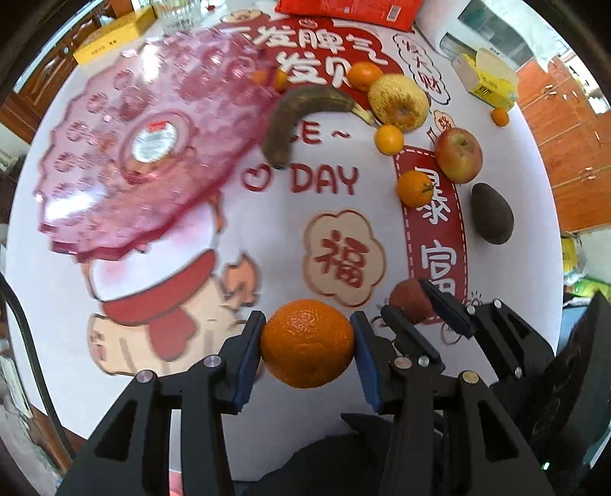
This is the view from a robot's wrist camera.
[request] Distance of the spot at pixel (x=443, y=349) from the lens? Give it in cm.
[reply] Around 22.6 cm
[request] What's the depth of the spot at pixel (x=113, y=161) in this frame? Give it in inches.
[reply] Around 7.5 in
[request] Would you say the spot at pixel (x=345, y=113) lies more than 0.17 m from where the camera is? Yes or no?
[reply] Yes
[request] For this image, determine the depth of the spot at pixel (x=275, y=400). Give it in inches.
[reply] Around 7.7 in
